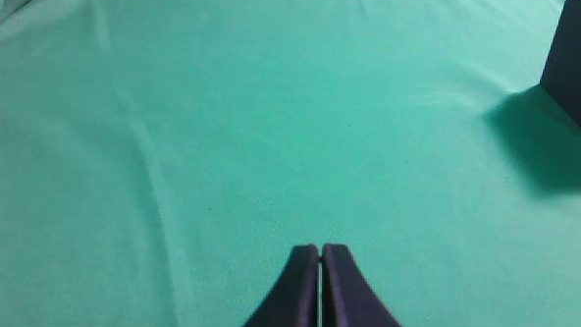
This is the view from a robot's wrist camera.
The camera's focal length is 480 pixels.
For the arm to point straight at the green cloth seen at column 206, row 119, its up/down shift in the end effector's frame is 36 mm down.
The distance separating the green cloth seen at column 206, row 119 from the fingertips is 282 mm.
